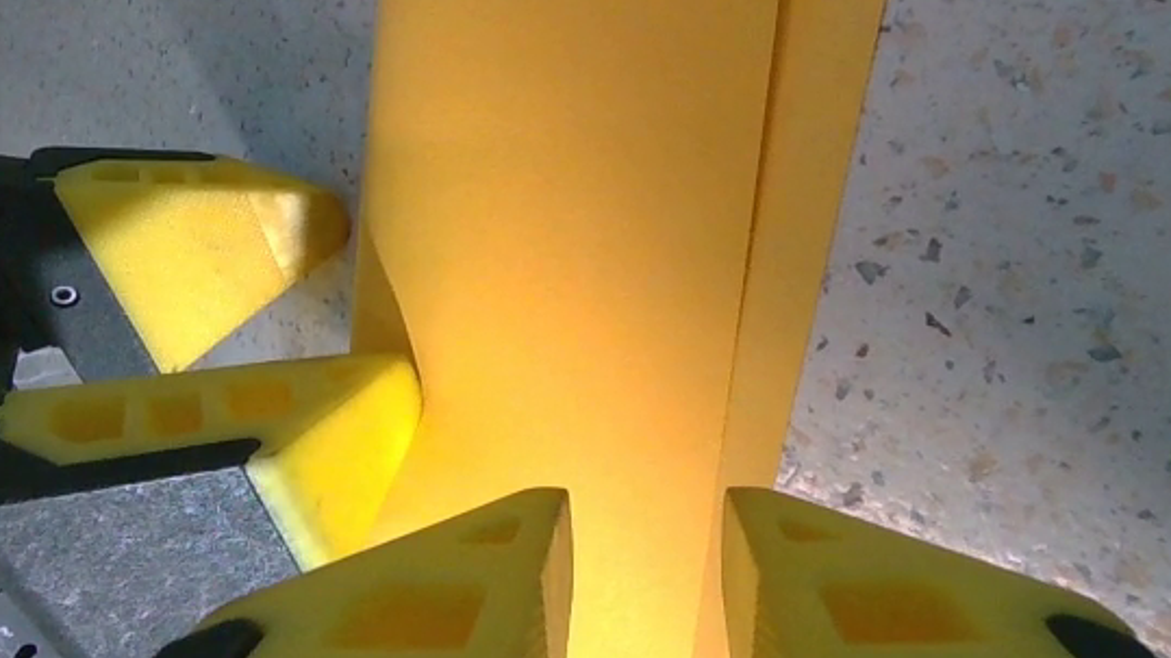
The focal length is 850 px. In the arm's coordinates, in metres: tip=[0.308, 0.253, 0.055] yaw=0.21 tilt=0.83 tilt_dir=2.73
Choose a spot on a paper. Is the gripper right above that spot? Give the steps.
Paper: pixel (587, 118)
Going straight down, the gripper lands at: (846, 442)
Error right in the picture ≈ -0.041 m
Error up in the picture ≈ 0.051 m
Picture right, in the arm's axes = (cos(yaw), sin(yaw)) = (cos(0.21), sin(0.21)) = (0.978, 0.208)
Picture up, in the arm's axes = (-sin(yaw), cos(yaw)) = (-0.208, 0.978)
Move = error right × picture right + error up × picture up = -0.041 × (0.978, 0.208) + 0.051 × (-0.208, 0.978) = (-0.051, 0.041) m
Target = tip + move = (0.308, 0.253) + (-0.051, 0.041) = (0.257, 0.294) m
Distance to move = √((-0.051)² + 0.041²) = 0.065 m
Lined up (within 0.02 m)? 0.065 ≥ 0.02, so no
